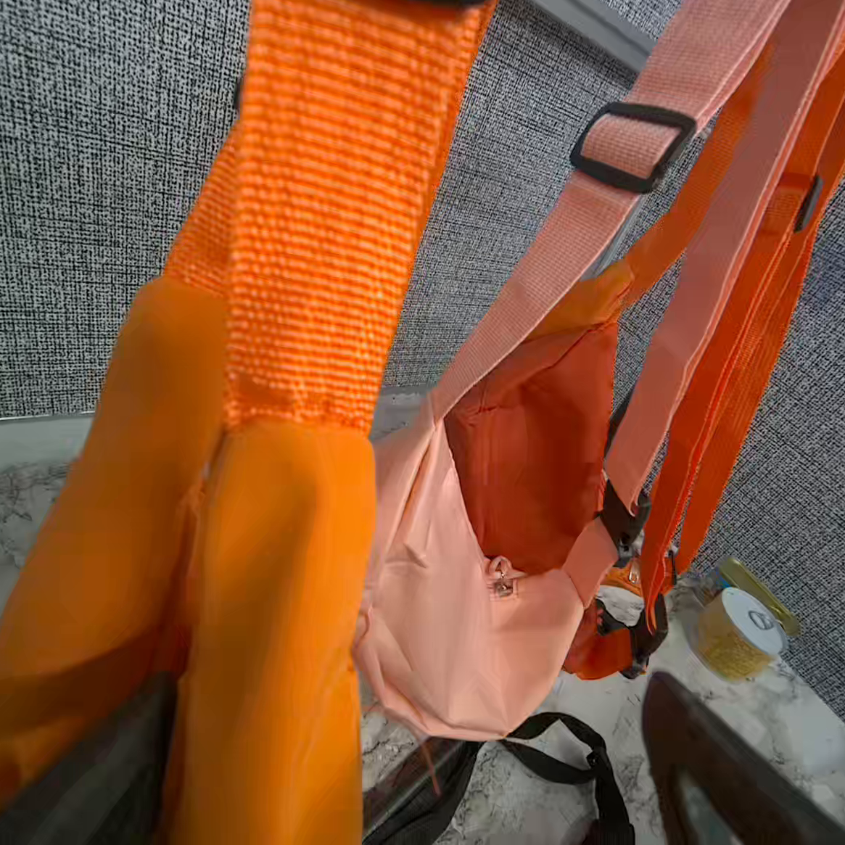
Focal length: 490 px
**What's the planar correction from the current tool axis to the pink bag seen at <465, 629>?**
right: 4 centimeters, then down: 17 centimeters

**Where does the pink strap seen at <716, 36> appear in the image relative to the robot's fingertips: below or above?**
above

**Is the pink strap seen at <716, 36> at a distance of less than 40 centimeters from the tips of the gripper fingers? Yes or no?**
yes

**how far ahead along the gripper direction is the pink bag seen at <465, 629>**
16 centimeters

